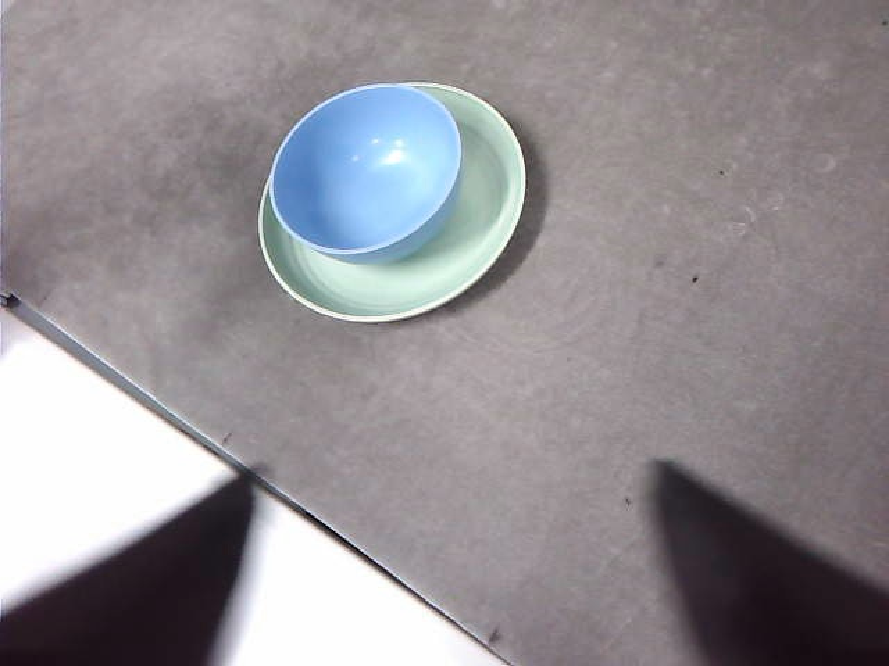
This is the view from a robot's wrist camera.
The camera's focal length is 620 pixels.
What distance separates the bowl seen at column 366, row 169 from the camera?
a) 67.5 cm
b) 33.0 cm
c) 23.1 cm
d) 47.2 cm
-> d) 47.2 cm
From the camera, how far is the green plate seen at column 384, row 292?
a) 30.9 cm
b) 44.1 cm
-> b) 44.1 cm
With the gripper opened to 27 cm, will the bowl seen at column 366, row 169 fit between the fingers?
a) Yes
b) No
-> a) Yes
